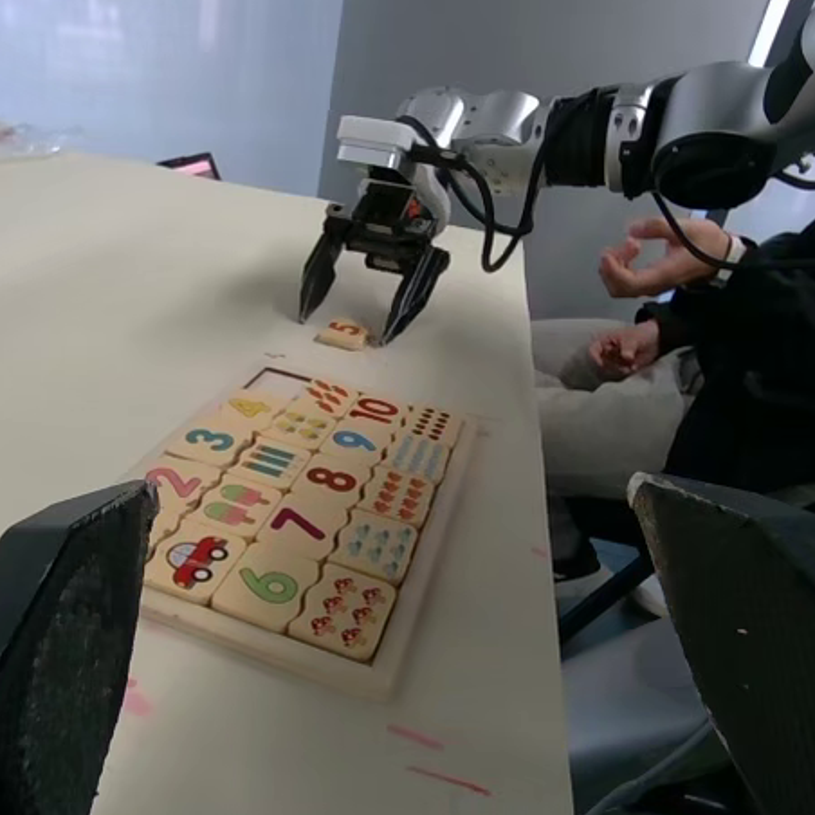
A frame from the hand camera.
Express the location of the tile relative to the camera as a 3D vector in centimeters, with the axes being x right, y down, z forward. (-2.3, 5.5, 24.2)
